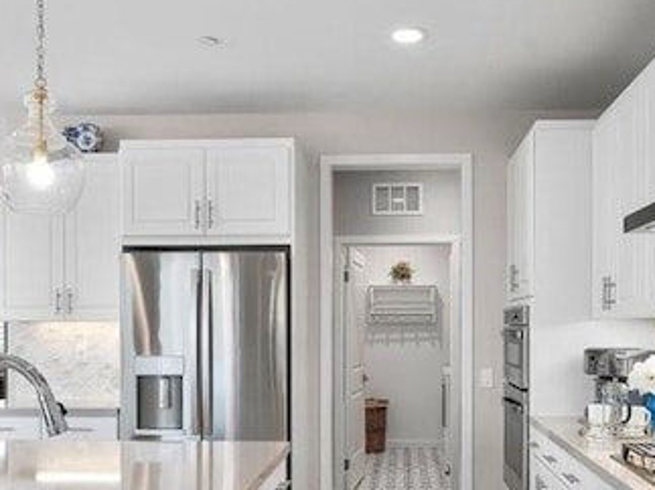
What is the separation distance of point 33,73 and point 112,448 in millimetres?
2333

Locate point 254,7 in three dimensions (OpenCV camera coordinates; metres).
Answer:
(-0.30, -0.98, 3.05)

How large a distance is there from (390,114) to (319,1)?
1.51 m

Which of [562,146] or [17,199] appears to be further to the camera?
[562,146]

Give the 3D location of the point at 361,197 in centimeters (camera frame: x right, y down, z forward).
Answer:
(28, -35, 535)

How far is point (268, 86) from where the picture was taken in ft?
13.0

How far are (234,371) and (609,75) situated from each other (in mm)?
2591

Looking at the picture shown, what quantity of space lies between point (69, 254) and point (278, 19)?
6.67 feet

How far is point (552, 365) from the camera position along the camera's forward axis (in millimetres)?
3341

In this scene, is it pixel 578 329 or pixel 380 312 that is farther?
pixel 380 312

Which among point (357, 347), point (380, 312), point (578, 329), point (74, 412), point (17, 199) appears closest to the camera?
point (17, 199)

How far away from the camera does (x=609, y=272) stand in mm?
3084

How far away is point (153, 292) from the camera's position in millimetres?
3797

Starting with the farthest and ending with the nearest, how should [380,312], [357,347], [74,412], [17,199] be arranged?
[380,312]
[357,347]
[74,412]
[17,199]

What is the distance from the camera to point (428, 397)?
7.56 metres

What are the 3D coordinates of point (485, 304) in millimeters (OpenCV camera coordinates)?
(998, 380, 4220)

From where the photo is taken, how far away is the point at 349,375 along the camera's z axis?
5.61m

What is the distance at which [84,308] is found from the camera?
421 centimetres

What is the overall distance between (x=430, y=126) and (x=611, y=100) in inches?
42.7

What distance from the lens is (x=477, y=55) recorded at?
11.4 ft

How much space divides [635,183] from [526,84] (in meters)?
1.30

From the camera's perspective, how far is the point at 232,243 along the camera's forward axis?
3.91 meters

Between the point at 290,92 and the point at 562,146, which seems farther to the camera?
the point at 290,92
